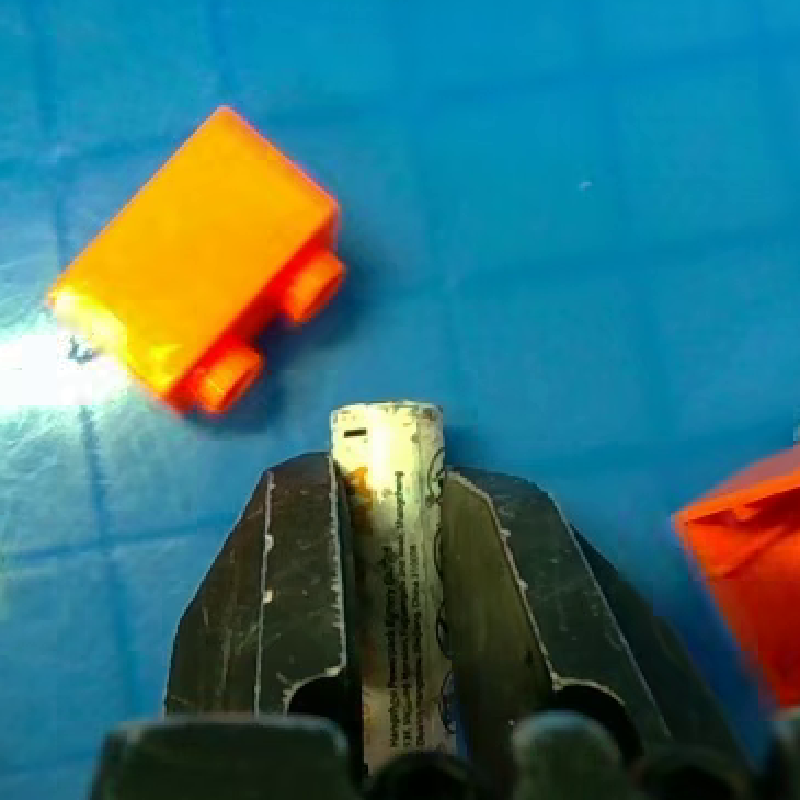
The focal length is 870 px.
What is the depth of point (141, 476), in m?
0.111
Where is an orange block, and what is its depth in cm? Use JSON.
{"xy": [218, 250], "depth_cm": 10.0}
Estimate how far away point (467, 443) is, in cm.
11.0
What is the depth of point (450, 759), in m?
0.060
